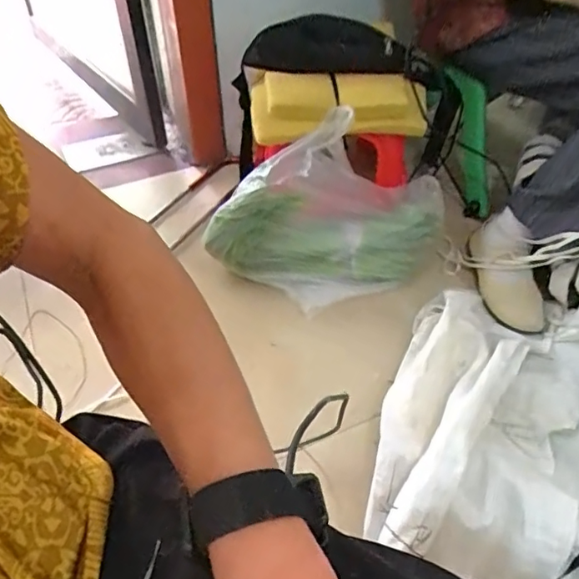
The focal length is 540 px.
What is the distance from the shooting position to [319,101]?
921mm

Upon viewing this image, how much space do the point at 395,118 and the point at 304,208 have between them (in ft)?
0.700

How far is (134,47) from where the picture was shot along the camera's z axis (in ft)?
3.730

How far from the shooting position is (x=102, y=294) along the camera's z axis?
0.887 ft

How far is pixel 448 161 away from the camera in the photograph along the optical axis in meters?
1.104

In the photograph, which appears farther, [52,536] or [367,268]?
[367,268]

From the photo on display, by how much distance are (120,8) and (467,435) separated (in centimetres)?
104.3

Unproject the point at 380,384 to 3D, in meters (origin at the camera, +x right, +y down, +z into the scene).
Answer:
(0.142, 0.149, 0.842)

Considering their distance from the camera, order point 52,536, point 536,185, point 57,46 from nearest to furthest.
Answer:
point 52,536 → point 536,185 → point 57,46

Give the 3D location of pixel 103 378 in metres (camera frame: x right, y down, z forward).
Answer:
(-0.309, 0.147, 0.889)

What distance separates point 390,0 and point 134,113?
2.201 feet

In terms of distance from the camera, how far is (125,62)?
1.205m

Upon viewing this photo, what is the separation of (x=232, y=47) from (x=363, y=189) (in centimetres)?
41.2

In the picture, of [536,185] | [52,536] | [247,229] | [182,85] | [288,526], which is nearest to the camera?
[288,526]

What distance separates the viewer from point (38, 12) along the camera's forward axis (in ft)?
5.464

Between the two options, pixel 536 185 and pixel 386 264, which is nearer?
pixel 536 185

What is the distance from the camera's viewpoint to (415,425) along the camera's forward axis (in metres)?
0.663

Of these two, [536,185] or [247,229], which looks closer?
[536,185]

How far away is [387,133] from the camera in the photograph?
3.043 feet

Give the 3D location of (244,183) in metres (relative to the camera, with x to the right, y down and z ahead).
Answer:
(-0.079, -0.184, 0.926)

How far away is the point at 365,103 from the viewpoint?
914 mm

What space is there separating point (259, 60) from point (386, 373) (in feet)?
2.278

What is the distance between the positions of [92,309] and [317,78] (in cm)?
77.4
